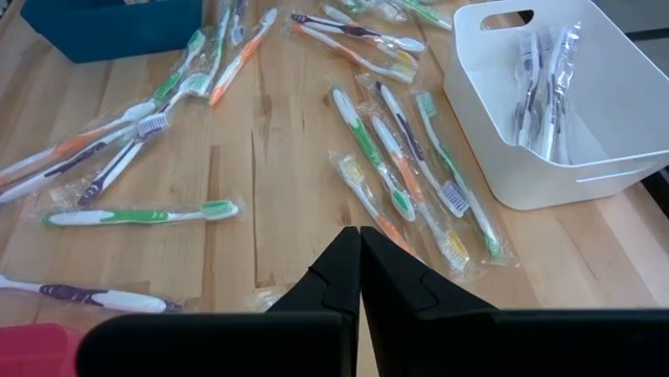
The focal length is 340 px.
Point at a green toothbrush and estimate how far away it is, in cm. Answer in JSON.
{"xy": [216, 209], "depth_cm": 30.1}
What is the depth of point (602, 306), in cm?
25.6
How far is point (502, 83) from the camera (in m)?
0.378
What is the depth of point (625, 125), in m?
0.303
